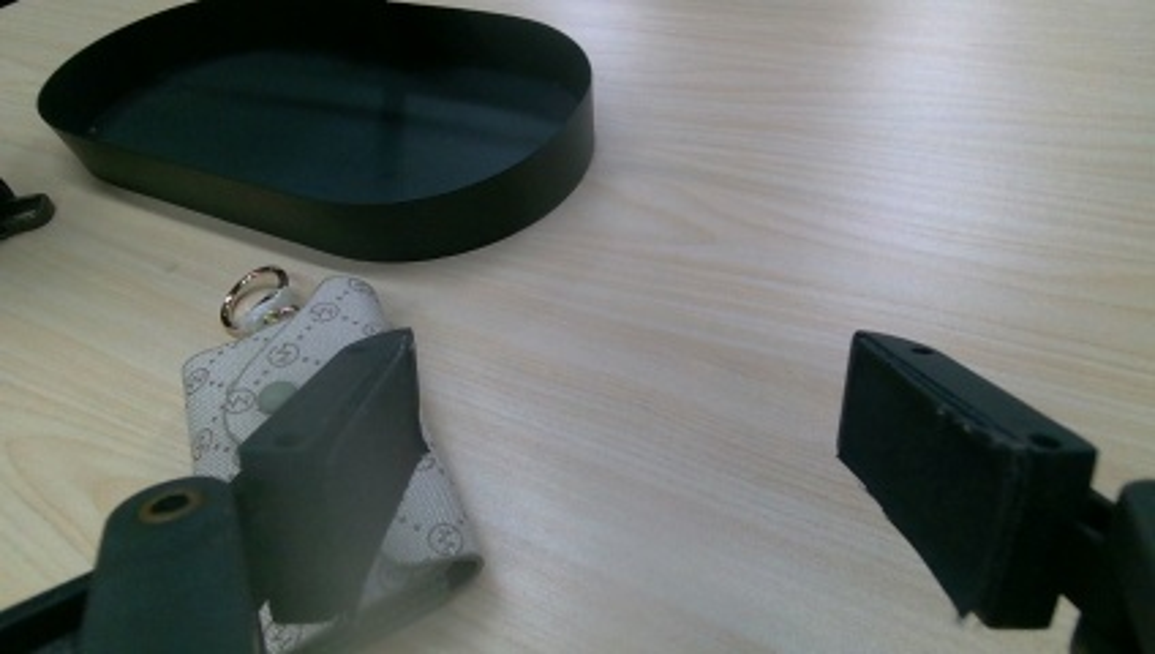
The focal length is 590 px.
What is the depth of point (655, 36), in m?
0.339
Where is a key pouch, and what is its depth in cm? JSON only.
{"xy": [257, 396], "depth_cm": 16.1}
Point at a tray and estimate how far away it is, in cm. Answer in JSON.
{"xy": [409, 205], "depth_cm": 21.3}
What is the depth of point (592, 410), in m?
0.183
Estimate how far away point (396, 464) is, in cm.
8.9
